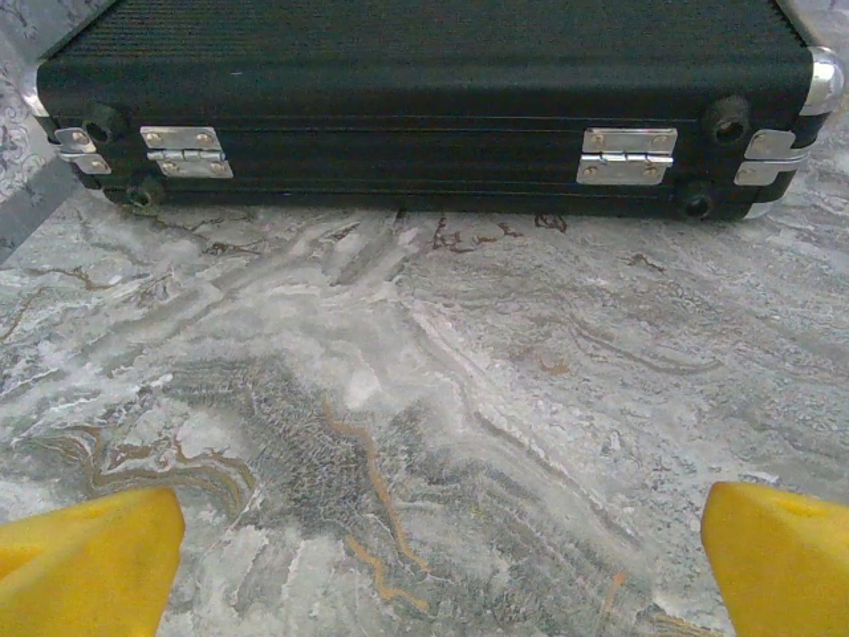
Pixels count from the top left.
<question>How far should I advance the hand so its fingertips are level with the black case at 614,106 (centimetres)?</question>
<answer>Approximately 12.0cm.</answer>
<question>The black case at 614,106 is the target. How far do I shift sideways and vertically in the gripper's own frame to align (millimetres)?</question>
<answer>It's 59mm to the right and 61mm up in the gripper's frame.</answer>
